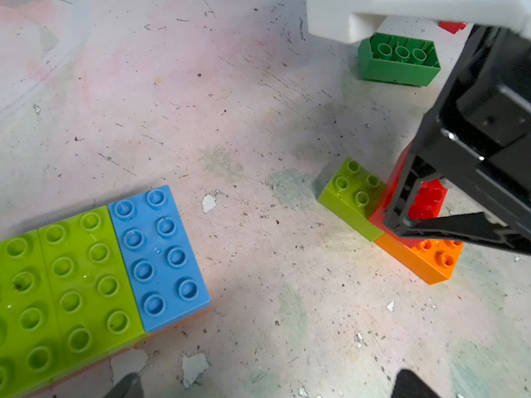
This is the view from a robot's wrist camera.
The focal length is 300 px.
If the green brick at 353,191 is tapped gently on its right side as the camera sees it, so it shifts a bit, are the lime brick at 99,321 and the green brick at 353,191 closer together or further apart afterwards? closer together
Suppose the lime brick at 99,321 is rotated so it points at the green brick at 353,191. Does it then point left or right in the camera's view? right
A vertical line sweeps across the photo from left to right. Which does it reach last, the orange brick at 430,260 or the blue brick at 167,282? the orange brick
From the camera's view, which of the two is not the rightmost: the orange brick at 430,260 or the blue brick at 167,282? the blue brick
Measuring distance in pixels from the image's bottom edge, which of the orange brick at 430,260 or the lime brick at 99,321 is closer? the lime brick
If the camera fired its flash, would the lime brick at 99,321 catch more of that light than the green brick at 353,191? yes
